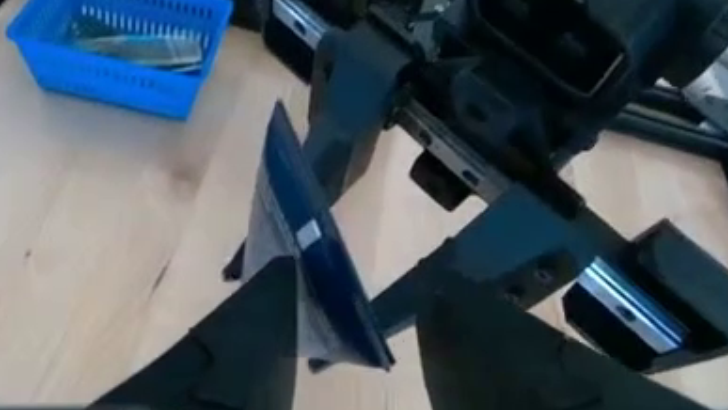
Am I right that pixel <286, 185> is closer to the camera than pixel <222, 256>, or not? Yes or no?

yes

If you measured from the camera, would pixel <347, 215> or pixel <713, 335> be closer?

pixel <713, 335>

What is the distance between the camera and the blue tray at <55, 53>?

~435 mm

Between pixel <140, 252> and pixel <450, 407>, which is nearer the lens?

pixel <450, 407>

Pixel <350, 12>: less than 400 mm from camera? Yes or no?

yes

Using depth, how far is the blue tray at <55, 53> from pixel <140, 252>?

~168 mm

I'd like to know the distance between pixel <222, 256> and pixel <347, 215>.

~105 mm

